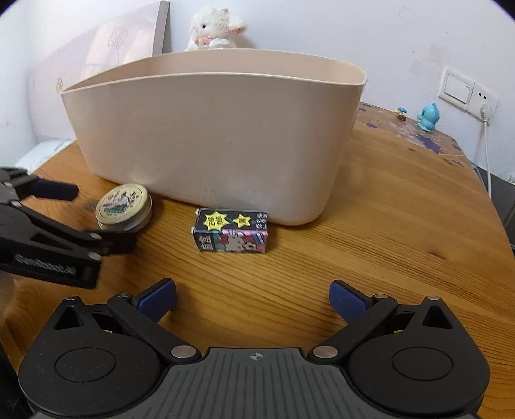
Q1. width of the box at 219,230? Give it in cm. Round it. Number only.
A1. 3

Q2. Before I go further, how long is the box at 219,230? Give it in cm. Round it. Number only.
A2. 5

Q3. So how far is the white plush toy at 213,29 from the beige plastic handled bin at 219,128? Give it in cm. Round it. Number only.
A3. 51

Q4. Which is farther away in this picture, the beige plastic handled bin at 219,128 or the box at 219,230?
A4. box

Q5. Looking at this photo, what's the depth of the white plush toy at 213,29? Give it in cm. Round it. Number only.
A5. 43

